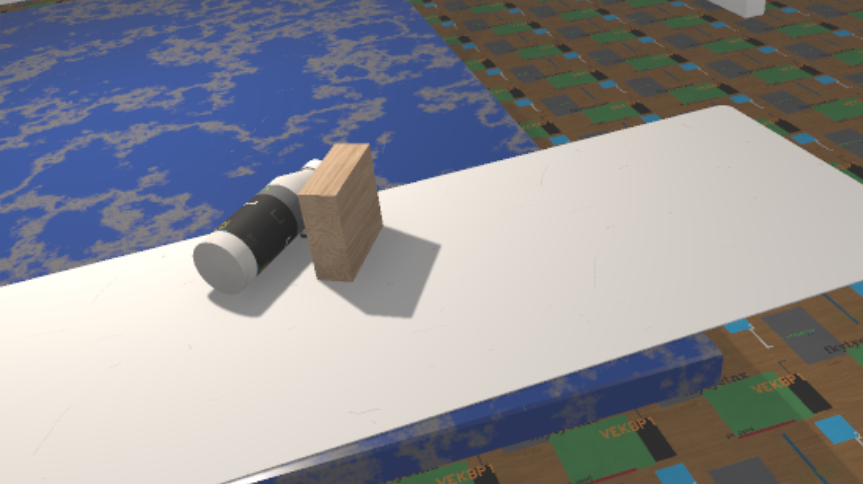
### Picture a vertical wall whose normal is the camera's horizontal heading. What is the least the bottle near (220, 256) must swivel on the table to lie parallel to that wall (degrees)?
65 degrees

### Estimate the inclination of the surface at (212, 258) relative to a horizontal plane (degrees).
90 degrees

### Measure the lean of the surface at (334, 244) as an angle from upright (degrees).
0 degrees

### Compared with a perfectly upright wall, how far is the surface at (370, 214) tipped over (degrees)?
0 degrees

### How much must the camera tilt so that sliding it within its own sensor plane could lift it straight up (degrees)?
34 degrees

